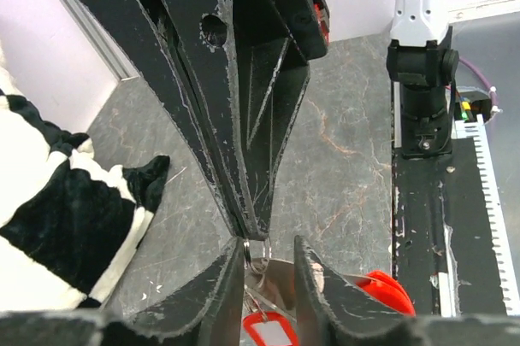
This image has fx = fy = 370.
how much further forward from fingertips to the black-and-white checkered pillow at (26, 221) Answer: About 7.7 inches, forward only.
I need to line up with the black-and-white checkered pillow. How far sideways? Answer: Roughly 12.3 inches left for the black-and-white checkered pillow.
